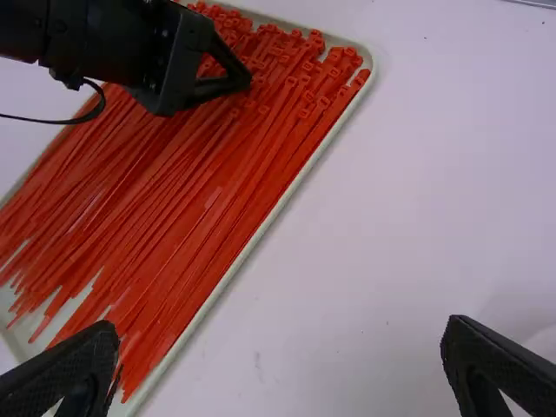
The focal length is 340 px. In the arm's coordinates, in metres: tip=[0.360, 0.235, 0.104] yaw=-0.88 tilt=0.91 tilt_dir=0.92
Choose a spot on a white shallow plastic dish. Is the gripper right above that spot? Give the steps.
White shallow plastic dish: at (16, 338)
Going straight down, the gripper lands at: (343, 352)
Error right in the image ≈ -0.276 m
Error up in the image ≈ 0.014 m
Image right, in the arm's axes = (cos(yaw), sin(yaw)) = (cos(-0.88), sin(-0.88)) = (0.637, -0.771)
Image up, in the arm's axes = (-sin(yaw), cos(yaw)) = (0.771, 0.637)
Move = error right × image right + error up × image up = -0.276 × (0.637, -0.771) + 0.014 × (0.771, 0.637) = (-0.165, 0.222) m
Goal = tip + move = (0.360, 0.235) + (-0.165, 0.222) = (0.195, 0.457) m
Distance to move = √((-0.165)² + 0.222²) = 0.277 m
Lined up (within 0.02 m)? 0.277 ≥ 0.02, so no
